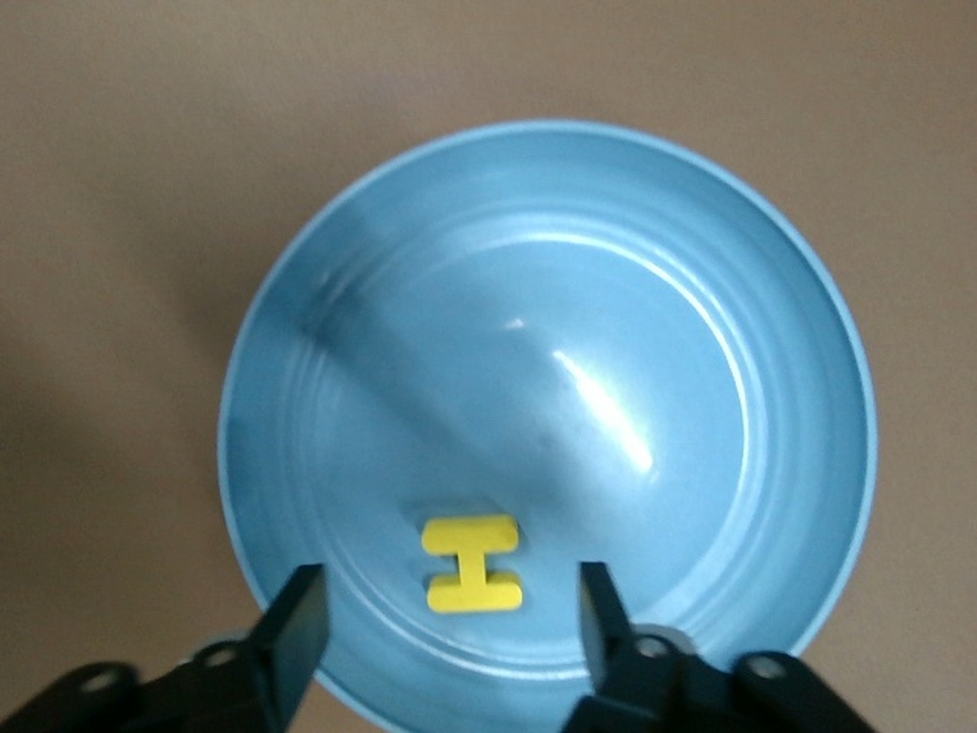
Input: how far forward must the claw go to be level with the blue plate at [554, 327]
(Unit: mm) Tell me briefly.
Output: Looks like 38mm.
Input: Left of the end effector or right of it, where's the blue plate? Tell me briefly.
Output: I'd say right.
